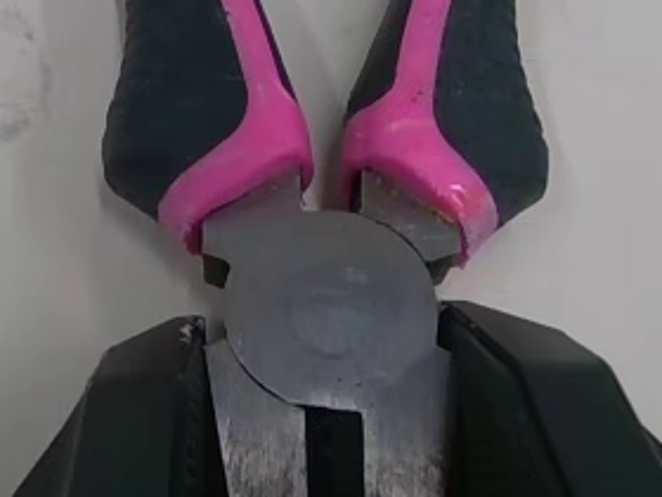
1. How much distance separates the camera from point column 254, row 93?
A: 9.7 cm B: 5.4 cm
A
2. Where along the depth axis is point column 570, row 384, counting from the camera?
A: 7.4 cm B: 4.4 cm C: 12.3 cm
A
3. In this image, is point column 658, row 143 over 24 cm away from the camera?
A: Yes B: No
B
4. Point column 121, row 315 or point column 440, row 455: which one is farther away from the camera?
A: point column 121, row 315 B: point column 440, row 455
A
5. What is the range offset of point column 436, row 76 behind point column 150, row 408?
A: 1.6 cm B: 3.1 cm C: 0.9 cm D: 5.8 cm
B
